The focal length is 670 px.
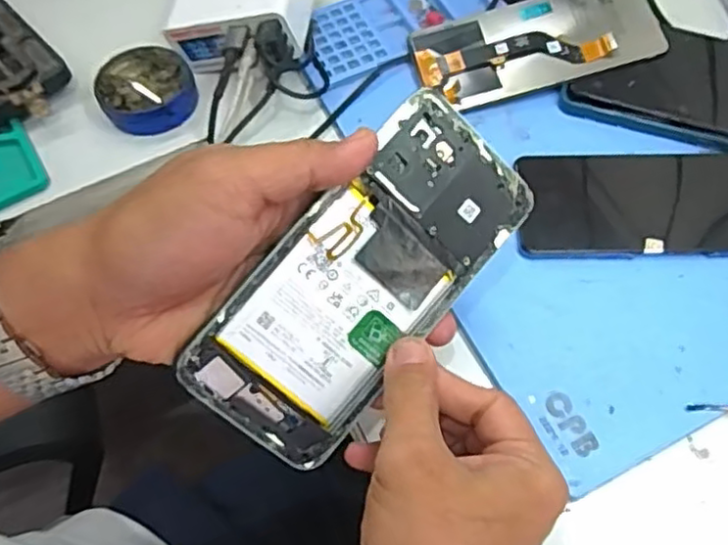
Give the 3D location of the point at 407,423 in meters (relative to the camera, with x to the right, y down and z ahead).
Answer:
(0.017, 0.057, 0.250)

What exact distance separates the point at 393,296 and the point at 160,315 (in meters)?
0.10

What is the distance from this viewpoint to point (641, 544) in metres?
0.32

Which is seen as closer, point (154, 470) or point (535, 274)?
point (535, 274)

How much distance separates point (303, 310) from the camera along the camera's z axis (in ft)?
0.96

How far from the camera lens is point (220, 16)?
1.483 ft

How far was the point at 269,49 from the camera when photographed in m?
0.44

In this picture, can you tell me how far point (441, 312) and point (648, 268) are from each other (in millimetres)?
154

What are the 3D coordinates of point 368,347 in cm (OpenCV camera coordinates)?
(0.3, 3.4, 29.9)

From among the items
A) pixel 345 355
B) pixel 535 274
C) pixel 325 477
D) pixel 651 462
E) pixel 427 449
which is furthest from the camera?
pixel 325 477

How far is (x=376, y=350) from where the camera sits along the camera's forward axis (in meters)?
0.30

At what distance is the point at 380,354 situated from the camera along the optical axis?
0.30 meters

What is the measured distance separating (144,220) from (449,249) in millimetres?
128

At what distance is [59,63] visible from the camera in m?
0.48

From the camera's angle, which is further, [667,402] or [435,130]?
[667,402]

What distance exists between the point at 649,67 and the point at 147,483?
1.537ft

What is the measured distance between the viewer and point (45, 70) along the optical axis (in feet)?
1.57

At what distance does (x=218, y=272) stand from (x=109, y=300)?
0.04 metres

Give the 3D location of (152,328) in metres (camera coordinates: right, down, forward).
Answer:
(-0.083, 0.023, 0.277)

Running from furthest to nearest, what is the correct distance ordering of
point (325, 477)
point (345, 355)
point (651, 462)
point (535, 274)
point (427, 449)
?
point (325, 477) > point (535, 274) > point (651, 462) > point (345, 355) > point (427, 449)

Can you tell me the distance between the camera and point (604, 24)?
448 mm

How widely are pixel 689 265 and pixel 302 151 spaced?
249mm
